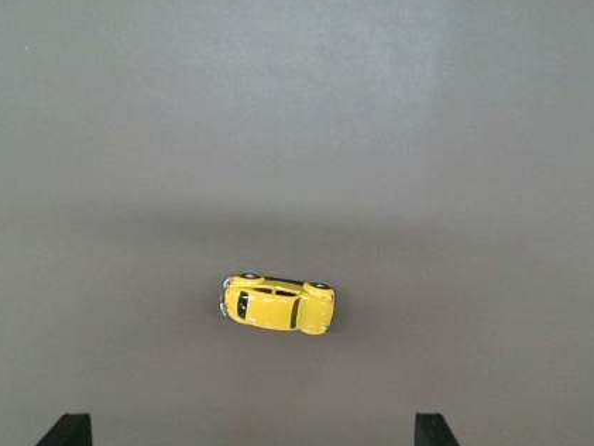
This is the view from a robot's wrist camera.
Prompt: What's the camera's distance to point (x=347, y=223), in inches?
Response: 20.8

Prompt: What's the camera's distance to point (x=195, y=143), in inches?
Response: 20.4

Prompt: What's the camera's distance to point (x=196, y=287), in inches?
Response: 21.3

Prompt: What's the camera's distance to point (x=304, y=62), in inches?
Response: 19.8

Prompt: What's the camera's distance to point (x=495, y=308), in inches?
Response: 21.4

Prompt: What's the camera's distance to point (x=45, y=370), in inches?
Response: 22.0

